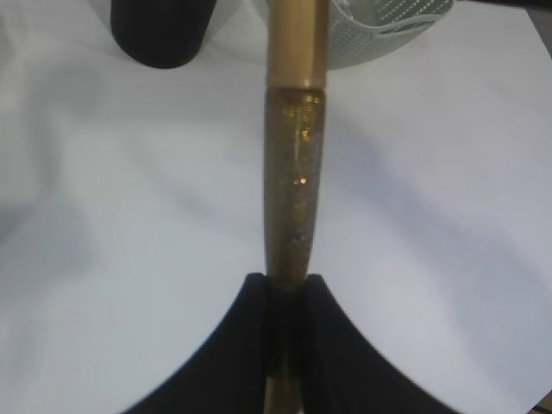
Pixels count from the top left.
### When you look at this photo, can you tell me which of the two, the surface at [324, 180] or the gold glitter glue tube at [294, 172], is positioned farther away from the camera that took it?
the surface at [324, 180]

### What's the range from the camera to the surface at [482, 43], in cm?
52.5 centimetres

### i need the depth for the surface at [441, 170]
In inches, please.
17.4 inches

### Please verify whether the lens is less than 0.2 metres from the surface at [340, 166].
no

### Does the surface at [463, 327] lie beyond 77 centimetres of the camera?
no

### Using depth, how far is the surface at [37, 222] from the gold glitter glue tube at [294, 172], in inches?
10.5 inches

